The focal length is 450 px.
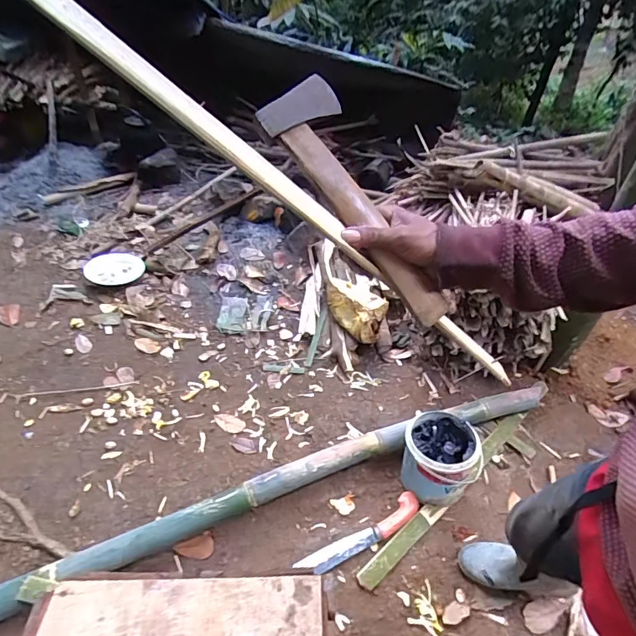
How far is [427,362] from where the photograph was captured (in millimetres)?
1606

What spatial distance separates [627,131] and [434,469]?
1.880m

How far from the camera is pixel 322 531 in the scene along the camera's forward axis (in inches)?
45.14

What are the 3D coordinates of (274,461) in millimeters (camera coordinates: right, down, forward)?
(-126, 413, 1284)

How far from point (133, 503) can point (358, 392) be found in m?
0.735

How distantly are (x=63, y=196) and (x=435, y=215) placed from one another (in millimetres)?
1771

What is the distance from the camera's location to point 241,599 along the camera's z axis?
20.93 inches

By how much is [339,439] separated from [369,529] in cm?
27.1

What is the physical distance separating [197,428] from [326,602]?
90.2 centimetres

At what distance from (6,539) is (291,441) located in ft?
2.397

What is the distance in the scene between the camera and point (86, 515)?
3.727ft

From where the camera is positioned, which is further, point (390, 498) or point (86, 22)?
point (390, 498)

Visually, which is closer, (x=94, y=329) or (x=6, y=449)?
(x=6, y=449)

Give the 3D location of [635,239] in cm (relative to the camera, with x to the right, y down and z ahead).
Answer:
(27.3, -6.8, 38.3)

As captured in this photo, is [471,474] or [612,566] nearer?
[612,566]

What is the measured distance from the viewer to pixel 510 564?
3.518 ft

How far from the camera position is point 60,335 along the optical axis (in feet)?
5.081

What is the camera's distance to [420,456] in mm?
1112

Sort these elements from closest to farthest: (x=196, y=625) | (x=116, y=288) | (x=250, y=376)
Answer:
(x=196, y=625) < (x=250, y=376) < (x=116, y=288)

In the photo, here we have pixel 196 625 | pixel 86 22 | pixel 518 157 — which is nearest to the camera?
pixel 86 22

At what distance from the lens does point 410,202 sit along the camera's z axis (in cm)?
197.8

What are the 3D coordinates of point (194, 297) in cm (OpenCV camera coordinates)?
(-49.3, -8.1, 177.2)

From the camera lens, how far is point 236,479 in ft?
4.059
